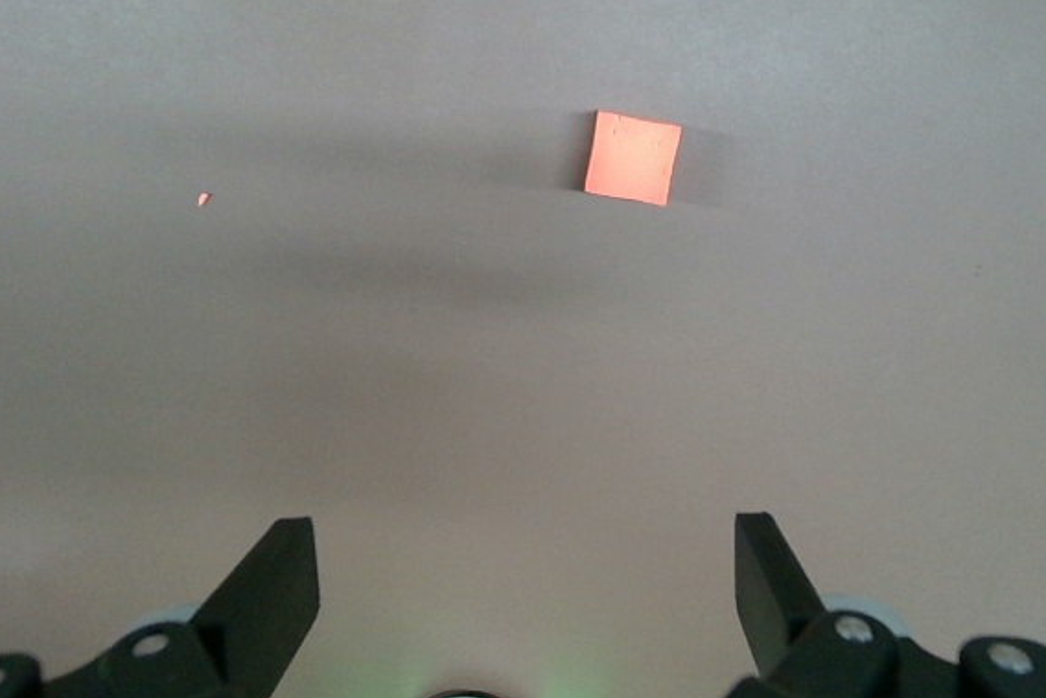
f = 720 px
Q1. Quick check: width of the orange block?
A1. About 6.0 cm.

